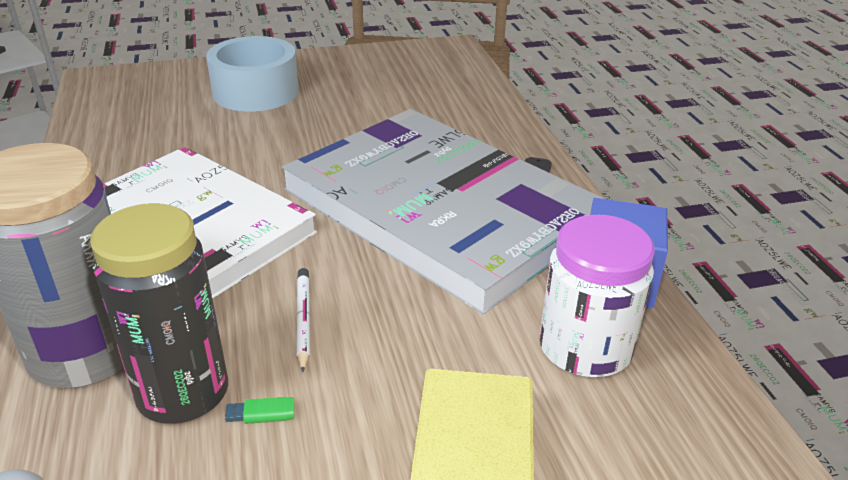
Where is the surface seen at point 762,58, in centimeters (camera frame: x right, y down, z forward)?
(139.6, -74.9, 315.6)

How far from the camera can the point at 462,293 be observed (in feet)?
1.951

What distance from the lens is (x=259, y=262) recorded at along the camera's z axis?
62.5cm

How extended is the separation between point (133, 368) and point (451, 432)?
19.6 cm

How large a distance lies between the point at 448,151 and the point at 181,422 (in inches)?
14.33

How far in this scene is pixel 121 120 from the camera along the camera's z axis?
827mm

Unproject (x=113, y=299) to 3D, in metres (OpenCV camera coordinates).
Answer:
(-0.175, 0.033, 0.430)

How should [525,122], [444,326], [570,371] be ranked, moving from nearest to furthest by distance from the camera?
1. [570,371]
2. [444,326]
3. [525,122]

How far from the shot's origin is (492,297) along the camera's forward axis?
0.587 meters

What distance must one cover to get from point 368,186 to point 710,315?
143.0 centimetres

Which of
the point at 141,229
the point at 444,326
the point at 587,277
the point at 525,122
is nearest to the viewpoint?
the point at 141,229

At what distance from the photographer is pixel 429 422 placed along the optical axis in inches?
18.04

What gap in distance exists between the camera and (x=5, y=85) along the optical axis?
112.06 inches

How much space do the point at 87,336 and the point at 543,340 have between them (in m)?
0.305

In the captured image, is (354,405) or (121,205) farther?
(121,205)

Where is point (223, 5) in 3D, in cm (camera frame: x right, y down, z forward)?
(-93.3, -109.1, 356.1)

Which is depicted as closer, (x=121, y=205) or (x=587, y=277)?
(x=587, y=277)

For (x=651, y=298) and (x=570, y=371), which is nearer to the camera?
(x=570, y=371)

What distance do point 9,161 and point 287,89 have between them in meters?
0.421

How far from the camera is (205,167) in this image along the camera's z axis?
0.714 m

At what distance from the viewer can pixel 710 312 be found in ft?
6.184

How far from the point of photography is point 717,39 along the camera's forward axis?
10.879 feet

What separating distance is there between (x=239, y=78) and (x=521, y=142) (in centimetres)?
31.0
